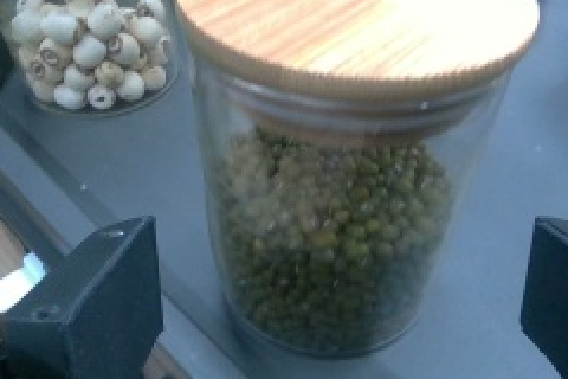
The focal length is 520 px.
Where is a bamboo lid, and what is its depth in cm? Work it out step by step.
Location: (346, 15)
Edge pixels: (181, 15), (538, 15)
Size in the image = 538 − 181 = 357 px
Actual size ≈ 6.6 cm
Depth = focal length × actual size / size in the image = 520 × 6.6 / 357 = 9.6 cm
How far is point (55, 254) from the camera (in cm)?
17.2
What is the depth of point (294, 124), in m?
0.091
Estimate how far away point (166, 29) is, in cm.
22.1
